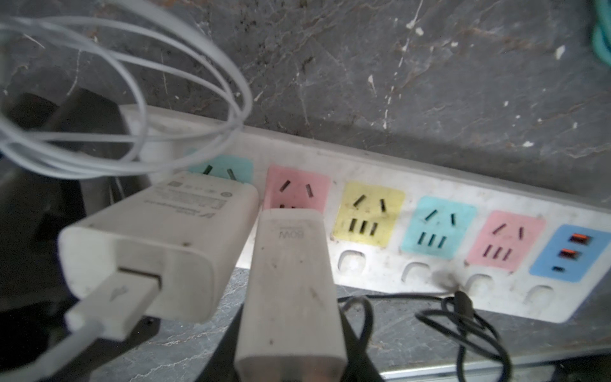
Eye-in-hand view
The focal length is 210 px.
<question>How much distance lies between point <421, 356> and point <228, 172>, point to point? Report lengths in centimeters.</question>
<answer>23.9 cm</answer>
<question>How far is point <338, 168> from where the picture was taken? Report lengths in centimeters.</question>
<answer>11.5 cm</answer>
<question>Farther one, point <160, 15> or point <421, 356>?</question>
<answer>point <421, 356></answer>
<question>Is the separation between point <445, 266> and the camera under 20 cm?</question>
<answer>yes</answer>
